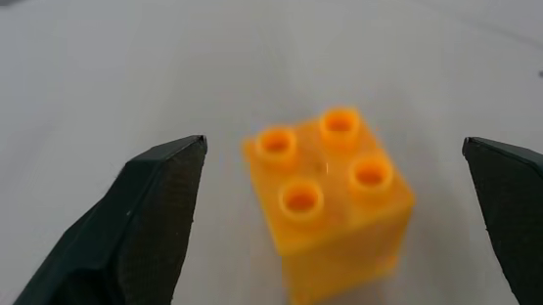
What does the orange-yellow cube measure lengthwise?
5.0 centimeters
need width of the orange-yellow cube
3.5 centimeters
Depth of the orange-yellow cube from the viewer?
9.5 centimeters
